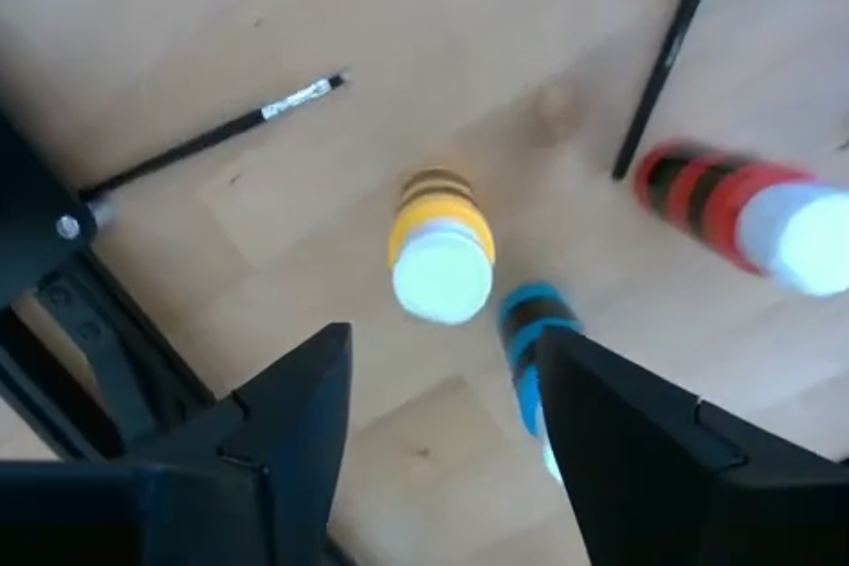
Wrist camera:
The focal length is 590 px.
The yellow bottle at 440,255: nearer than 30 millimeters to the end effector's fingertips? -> no
